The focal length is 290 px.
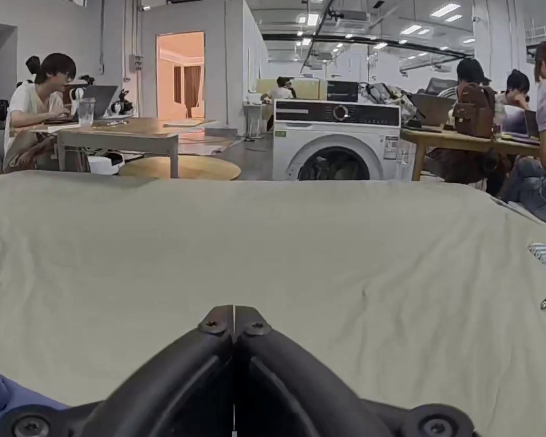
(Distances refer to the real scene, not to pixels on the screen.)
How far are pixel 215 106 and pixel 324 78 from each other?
10.529ft

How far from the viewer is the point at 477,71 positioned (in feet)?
5.228

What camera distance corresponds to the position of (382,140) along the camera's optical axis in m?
1.255

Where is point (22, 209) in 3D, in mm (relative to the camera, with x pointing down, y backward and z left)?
(-3, -611, 684)

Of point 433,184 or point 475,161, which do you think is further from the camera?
point 475,161

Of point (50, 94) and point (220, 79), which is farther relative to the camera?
point (220, 79)

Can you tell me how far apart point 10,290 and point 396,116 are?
4.741 feet

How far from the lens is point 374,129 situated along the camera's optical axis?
123.6 cm

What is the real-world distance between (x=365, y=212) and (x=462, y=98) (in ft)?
3.510

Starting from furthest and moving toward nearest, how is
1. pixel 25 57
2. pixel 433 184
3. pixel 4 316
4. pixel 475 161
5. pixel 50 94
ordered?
pixel 25 57, pixel 475 161, pixel 50 94, pixel 433 184, pixel 4 316

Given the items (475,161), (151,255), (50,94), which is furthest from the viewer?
(475,161)

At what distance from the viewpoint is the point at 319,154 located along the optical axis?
1317 mm

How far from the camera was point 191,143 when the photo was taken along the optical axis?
4.944m

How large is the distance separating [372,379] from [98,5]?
276.47 inches

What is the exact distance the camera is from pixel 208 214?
27.52 inches

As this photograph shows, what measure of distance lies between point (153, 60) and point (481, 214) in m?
6.597

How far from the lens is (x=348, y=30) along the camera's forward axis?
22.710 feet

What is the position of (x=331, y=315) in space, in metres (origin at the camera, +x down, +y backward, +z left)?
(0.131, -0.383, -0.080)

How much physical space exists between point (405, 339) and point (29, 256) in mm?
630

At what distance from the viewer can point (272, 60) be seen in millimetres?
7051

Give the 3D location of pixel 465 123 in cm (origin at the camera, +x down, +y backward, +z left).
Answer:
(-43.6, -123.9, -98.6)

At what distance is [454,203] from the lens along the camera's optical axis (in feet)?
2.690

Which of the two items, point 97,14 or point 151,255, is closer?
point 151,255
